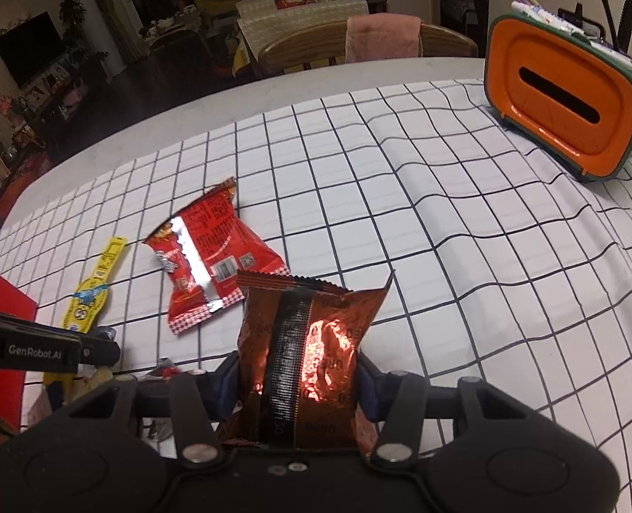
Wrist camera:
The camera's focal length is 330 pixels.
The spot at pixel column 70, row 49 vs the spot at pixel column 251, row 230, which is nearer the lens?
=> the spot at pixel column 251, row 230
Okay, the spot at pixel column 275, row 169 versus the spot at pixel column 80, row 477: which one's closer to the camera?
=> the spot at pixel column 80, row 477
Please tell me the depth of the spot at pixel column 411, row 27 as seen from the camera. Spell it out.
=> fifty-one centimetres
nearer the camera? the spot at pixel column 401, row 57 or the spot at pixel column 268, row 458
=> the spot at pixel column 268, row 458
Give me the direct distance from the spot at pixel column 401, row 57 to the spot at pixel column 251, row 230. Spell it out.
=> fifty-three centimetres
